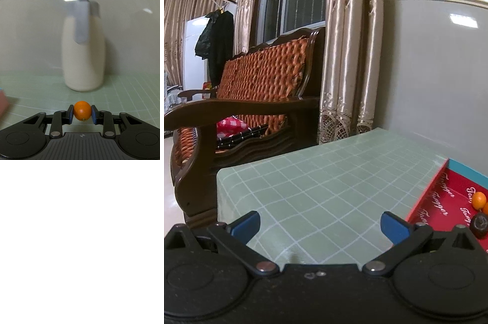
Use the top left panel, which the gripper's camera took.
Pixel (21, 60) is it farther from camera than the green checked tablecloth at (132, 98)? Yep.
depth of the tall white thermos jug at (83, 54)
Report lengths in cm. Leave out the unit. 21.3
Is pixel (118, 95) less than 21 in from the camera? Yep.
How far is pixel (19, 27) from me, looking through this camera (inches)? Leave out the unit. 12.9
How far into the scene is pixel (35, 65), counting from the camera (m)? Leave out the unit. 0.409
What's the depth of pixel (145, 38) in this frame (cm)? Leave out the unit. 29.5
